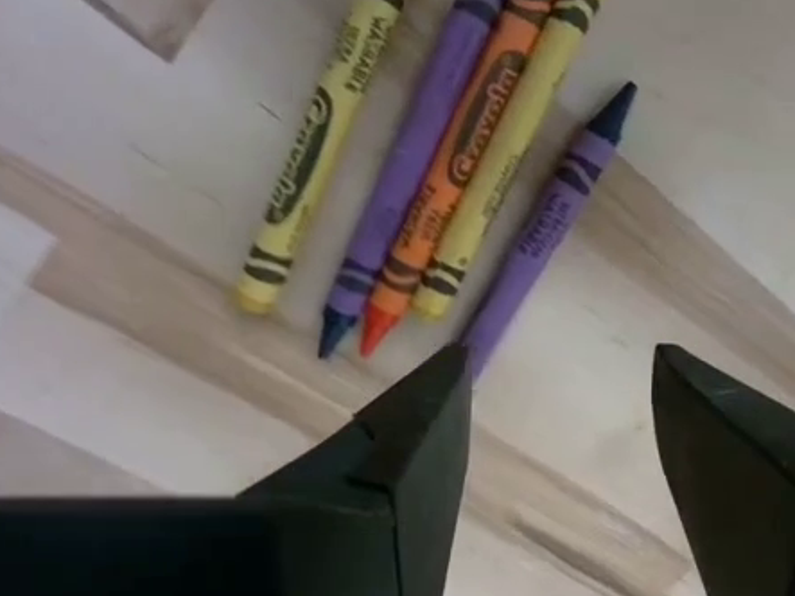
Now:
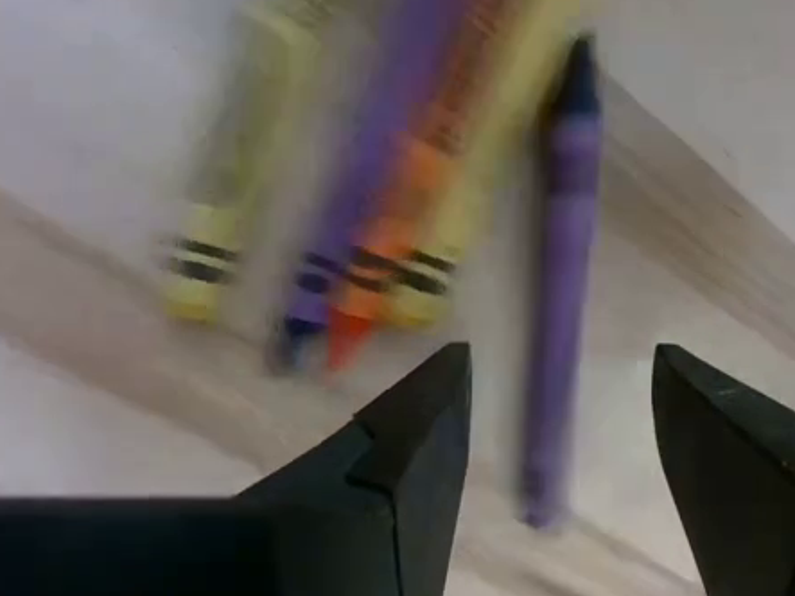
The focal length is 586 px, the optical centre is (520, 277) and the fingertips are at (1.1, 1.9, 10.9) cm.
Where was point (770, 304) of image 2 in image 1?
[710, 304]
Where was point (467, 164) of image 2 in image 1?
[477, 194]
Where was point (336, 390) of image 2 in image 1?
[367, 371]
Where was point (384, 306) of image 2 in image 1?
[410, 304]
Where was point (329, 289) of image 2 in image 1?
[367, 290]
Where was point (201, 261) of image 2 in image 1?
[267, 266]
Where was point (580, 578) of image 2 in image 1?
[557, 525]
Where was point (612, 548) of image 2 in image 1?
[582, 498]
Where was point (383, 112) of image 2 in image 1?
[415, 156]
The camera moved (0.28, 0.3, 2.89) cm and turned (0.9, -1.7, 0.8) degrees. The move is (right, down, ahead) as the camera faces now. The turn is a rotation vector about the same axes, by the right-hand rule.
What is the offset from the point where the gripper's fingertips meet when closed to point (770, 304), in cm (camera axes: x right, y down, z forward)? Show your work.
In image 1: (710, 304)
Lens distortion: small
Without the rotation = (710, 304) rotated by (-0.9, 1.7, -0.8) degrees = (730, 311)
Shift in x = 730 - 770 = -40 px
Pixels from centre = 730 - 520 = 210 px
Depth = (focal length * move right - pixels from centre * move ahead) / shift = (586 * 0.28 - 210 * 2.89) / (-40) = (164.08 - 606.9) / (-40) = -442.82 / (-40) = 11.1 cm
Right of the camera = (x - centre x) * depth / focal length = (770 - 520) * 11.1 / 586 = 4.7 cm
Down from the camera = (y - centre y) * depth / focal length = (304 - 277) * 11.1 / 586 = 0.5 cm
Offset = (right, down, depth) - fingertips = (4.7, 0.5, 11.1) - (1.1, 1.9, 10.9) = (3.6, -1.4, 0.2) cm
Is that point where the fingertips would close? maybe
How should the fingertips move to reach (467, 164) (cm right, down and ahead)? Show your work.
In image 1: (477, 194)
Lens distortion: small
Without the rotation = (477, 194) rotated by (-0.9, 1.7, -0.8) degrees = (493, 204)
Shift in y = 204 - 164 = 40 px
Pixels from centre = 204 - 277 = -73 px
Depth = (focal length * move down - pixels from centre * move ahead) / shift = (586 * 0.3 - (-73) * 2.89) / 40 = (175.8 - (-210.97)) / 40 = 386.77 / 40 = 9.7 cm
Right of the camera = (x - centre x) * depth / focal length = (467 - 520) * 9.7 / 586 = -0.9 cm
Down from the camera = (y - centre y) * depth / focal length = (164 - 277) * 9.7 / 586 = -1.9 cm
Offset = (right, down, depth) - fingertips = (-0.9, -1.9, 9.7) - (1.1, 1.9, 10.9) = (-2.0, -3.8, -1.2) cm
Is that point where the fingertips would close? no
